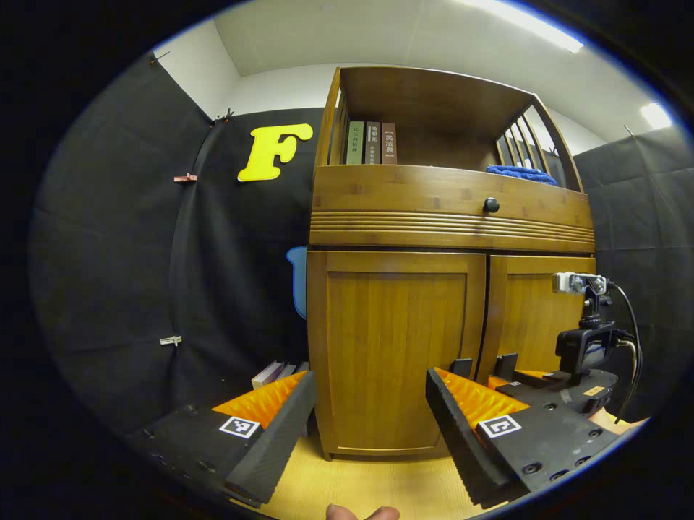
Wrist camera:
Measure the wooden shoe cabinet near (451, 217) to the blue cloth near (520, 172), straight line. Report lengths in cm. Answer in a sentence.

As the crow flies, the wooden shoe cabinet near (451, 217) to the blue cloth near (520, 172) is 21.5 cm.

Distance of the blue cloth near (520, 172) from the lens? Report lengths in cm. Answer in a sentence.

The blue cloth near (520, 172) is at a depth of 32.3 cm.

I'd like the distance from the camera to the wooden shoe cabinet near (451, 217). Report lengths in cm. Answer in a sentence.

Judging by eye, the wooden shoe cabinet near (451, 217) is 30.8 cm from the camera.

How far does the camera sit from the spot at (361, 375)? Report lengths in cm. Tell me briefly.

The depth of the spot at (361, 375) is 33.0 cm.

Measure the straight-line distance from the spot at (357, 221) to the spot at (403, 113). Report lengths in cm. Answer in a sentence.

A string stretched from the spot at (357, 221) to the spot at (403, 113) would measure 53.2 cm.

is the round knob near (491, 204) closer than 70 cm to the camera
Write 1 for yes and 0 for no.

1

